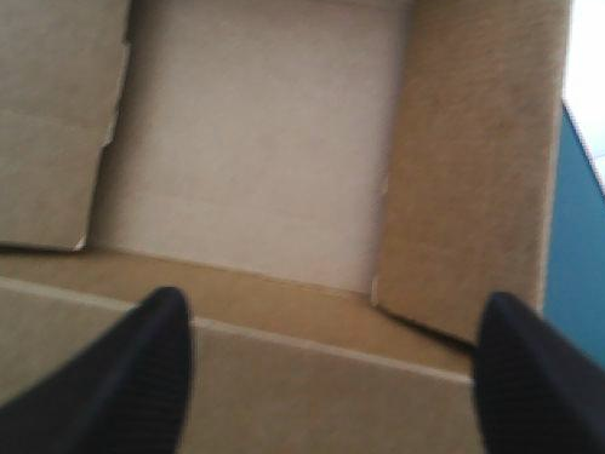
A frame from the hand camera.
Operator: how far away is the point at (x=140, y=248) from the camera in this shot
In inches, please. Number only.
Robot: 13.9
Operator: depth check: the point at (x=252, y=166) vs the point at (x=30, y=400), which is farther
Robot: point at (x=252, y=166)
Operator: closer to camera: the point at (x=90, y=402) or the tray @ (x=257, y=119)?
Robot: point at (x=90, y=402)
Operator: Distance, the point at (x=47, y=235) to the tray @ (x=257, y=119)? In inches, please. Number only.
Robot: 5.0
